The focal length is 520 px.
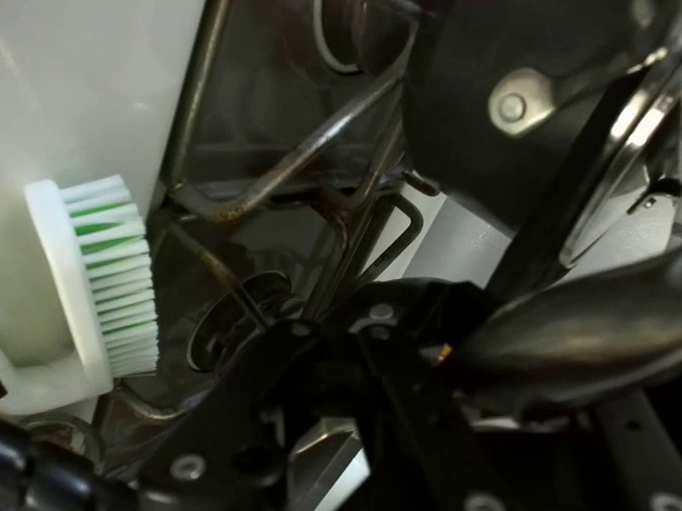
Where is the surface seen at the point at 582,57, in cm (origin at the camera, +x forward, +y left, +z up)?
(17.1, -8.0, 6.5)

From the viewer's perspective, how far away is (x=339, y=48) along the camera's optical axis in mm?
256

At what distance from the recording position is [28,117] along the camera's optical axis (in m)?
0.161

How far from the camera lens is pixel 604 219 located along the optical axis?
0.808ft

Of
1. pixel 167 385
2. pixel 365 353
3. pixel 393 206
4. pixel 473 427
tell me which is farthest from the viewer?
pixel 393 206

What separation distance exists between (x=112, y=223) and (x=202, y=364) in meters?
0.191

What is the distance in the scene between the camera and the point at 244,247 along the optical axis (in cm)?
29.0

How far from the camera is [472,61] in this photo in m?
0.200

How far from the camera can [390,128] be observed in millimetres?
275

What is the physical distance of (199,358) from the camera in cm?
33.0

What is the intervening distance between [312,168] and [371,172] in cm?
3.3

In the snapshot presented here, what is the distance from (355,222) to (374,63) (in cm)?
13.6

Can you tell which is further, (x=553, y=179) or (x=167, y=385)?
(x=167, y=385)

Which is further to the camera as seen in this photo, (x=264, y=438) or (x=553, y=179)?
(x=553, y=179)

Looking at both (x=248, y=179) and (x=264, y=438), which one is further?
(x=248, y=179)

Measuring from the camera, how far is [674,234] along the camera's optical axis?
18.6cm

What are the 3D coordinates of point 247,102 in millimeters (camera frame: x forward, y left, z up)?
(232, 41, 68)

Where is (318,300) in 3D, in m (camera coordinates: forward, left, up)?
(0.394, 0.017, -0.034)

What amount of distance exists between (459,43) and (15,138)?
0.522 feet

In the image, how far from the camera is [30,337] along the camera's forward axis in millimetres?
207

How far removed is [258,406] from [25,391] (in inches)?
5.88

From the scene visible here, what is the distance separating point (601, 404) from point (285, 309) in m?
0.290

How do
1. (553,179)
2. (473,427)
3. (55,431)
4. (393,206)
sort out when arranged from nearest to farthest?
1. (473,427)
2. (553,179)
3. (55,431)
4. (393,206)
